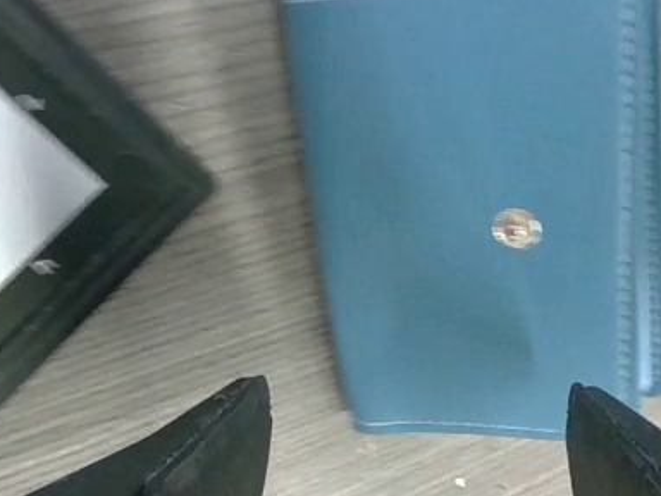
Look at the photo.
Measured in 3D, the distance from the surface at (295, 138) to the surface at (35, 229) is 6 cm.
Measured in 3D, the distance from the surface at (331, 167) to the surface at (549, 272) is 5 cm.
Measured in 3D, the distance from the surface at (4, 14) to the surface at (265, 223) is 7 cm.
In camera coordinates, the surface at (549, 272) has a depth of 15 cm.
